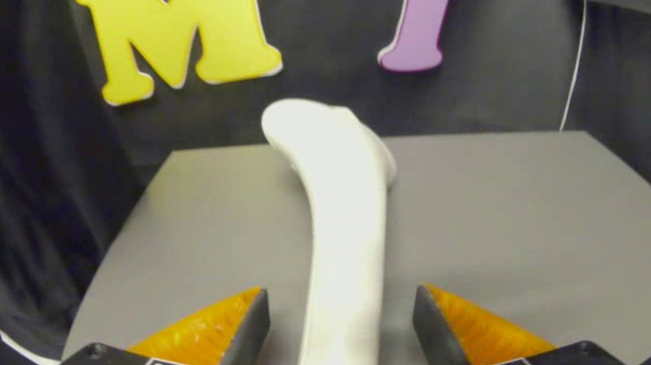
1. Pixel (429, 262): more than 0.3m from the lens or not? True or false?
False
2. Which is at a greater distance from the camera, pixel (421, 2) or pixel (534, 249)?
Pixel (421, 2)
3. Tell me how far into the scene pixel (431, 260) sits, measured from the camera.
Around 0.189m
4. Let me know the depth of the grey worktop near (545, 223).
Around 0.203m
